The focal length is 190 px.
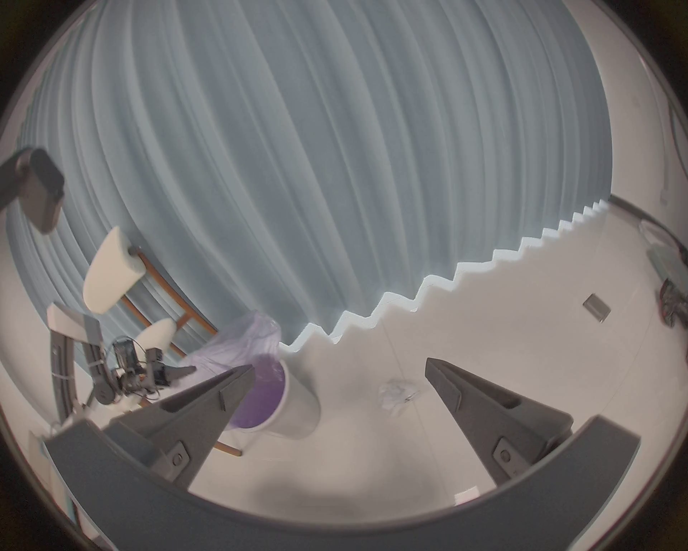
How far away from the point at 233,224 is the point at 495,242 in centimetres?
100.5

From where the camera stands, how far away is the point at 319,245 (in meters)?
0.616

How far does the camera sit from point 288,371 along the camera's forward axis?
17.34 inches

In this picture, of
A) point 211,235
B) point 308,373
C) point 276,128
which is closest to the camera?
point 276,128

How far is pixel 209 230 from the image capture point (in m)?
0.490

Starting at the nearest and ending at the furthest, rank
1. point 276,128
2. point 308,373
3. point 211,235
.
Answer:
point 276,128
point 211,235
point 308,373

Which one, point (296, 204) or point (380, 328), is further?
point (380, 328)

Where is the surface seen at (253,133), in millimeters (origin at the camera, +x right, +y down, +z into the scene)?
(-247, -394, 402)

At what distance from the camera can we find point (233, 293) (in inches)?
26.60

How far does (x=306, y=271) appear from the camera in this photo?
0.630 meters

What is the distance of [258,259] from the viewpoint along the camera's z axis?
2.063 feet

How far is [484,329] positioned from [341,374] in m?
0.522

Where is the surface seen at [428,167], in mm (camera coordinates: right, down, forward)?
(256, -327, 473)

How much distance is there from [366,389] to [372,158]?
0.693 meters

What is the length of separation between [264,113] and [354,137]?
0.249 meters

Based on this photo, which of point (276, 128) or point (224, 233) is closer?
point (276, 128)

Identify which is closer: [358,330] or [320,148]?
[320,148]

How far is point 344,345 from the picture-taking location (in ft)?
2.356

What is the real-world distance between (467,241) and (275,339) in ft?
2.470

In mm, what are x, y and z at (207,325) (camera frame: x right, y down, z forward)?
(-541, 194, 628)

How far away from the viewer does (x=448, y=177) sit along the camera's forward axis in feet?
1.539

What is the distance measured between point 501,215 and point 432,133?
16.77 inches

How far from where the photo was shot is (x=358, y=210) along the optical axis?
1.833 feet
